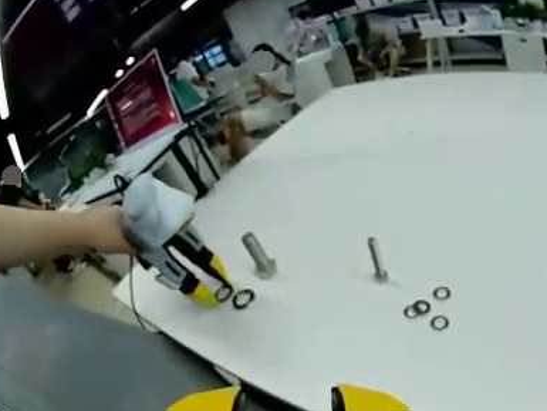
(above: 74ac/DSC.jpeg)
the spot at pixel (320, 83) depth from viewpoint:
319 cm
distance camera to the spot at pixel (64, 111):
403 cm
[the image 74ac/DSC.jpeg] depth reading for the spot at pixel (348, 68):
389 cm
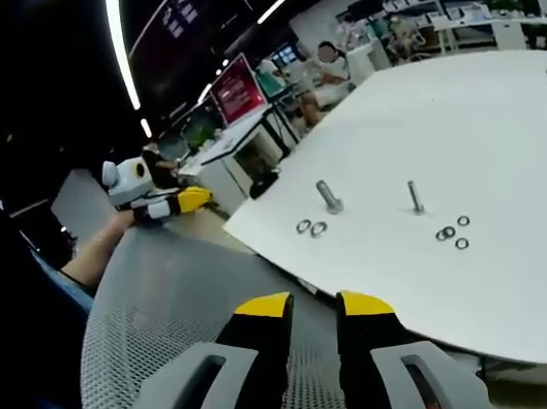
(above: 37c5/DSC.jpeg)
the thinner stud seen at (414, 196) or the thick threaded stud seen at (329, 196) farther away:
the thick threaded stud
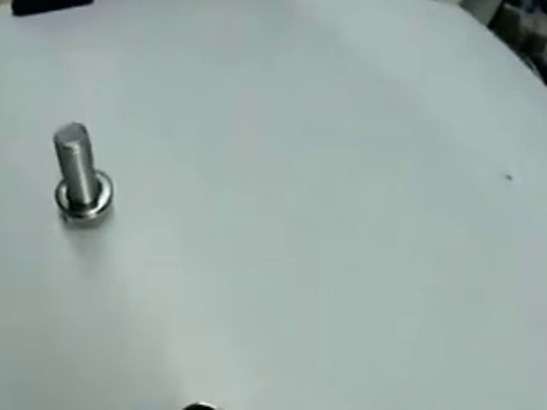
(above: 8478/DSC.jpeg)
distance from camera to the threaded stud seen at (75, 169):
18 cm
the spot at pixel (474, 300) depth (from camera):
28 cm
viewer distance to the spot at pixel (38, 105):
27 cm
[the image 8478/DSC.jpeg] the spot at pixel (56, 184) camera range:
23 cm
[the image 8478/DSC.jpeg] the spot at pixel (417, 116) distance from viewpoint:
41 cm
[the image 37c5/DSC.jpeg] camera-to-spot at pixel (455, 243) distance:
21 cm
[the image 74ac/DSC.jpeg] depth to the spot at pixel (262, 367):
29 cm
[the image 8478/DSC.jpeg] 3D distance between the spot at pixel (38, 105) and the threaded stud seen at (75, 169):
15 cm
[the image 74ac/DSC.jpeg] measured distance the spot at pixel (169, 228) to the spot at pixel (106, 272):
300 cm
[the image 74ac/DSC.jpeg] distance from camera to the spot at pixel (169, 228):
32 cm
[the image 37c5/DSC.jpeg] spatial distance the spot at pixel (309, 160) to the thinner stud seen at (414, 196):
42 cm
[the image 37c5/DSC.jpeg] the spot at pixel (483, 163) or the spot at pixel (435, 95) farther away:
the spot at pixel (435, 95)
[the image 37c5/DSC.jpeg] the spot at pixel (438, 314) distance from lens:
17 cm
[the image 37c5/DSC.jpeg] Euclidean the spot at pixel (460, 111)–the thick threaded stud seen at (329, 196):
41 cm
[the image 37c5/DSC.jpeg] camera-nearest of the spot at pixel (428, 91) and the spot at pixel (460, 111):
the spot at pixel (460, 111)
